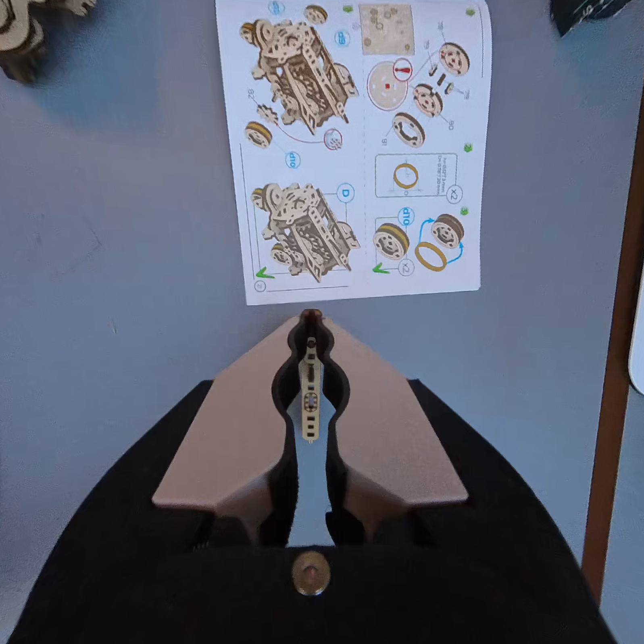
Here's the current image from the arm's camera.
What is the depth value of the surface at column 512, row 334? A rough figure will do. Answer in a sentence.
The camera sees the surface at column 512, row 334 at a depth of 21 cm.
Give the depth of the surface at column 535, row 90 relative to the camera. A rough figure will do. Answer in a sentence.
The surface at column 535, row 90 lies at roughly 20 cm from the camera.
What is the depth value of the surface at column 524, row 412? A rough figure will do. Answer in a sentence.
In this image, the depth of the surface at column 524, row 412 is roughly 22 cm.
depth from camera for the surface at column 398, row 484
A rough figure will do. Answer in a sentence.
The surface at column 398, row 484 sits 6 cm from the camera.
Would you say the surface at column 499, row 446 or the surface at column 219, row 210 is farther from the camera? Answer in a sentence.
Seen from the camera, of the surface at column 499, row 446 and the surface at column 219, row 210 the further one is the surface at column 499, row 446.
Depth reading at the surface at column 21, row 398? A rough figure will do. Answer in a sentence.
The surface at column 21, row 398 lies at roughly 17 cm from the camera.
